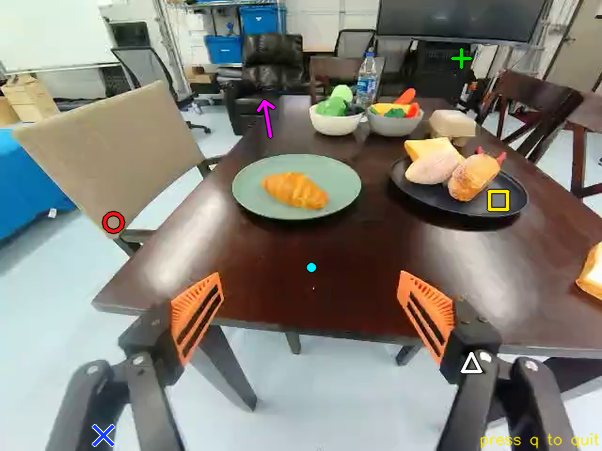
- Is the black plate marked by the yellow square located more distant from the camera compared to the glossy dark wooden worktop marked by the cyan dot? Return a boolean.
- true
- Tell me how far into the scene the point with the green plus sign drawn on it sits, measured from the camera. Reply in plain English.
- The point with the green plus sign drawn on it sits about 2536 mm away.
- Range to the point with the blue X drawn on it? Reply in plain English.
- 88 mm or so.
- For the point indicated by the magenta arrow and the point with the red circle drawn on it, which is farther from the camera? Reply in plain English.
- The point indicated by the magenta arrow lies farther out.
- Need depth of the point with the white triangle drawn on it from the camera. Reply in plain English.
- Its depth is about 102 mm.
